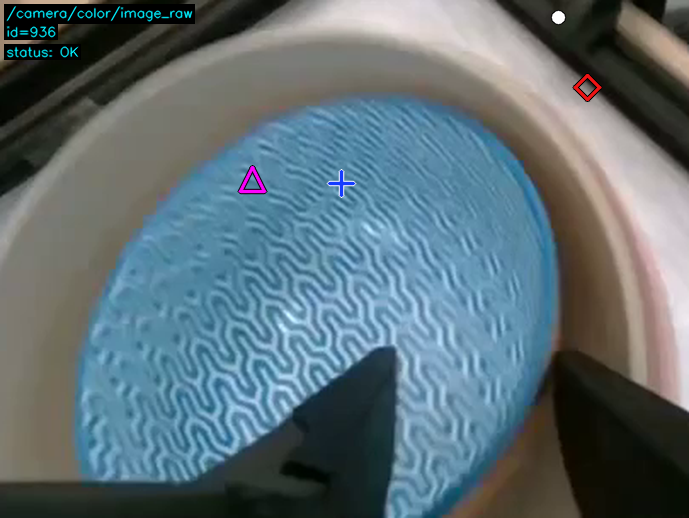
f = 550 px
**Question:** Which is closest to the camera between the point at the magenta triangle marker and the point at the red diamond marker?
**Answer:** the point at the magenta triangle marker

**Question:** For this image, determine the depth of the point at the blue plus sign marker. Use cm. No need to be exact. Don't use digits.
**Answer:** sixteen centimetres

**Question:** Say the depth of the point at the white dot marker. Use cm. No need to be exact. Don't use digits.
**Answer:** twenty-nine centimetres

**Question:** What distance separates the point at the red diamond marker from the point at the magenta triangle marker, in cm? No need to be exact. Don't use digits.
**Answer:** twenty-two centimetres

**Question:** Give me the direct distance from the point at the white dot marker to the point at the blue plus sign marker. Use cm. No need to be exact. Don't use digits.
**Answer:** twenty centimetres

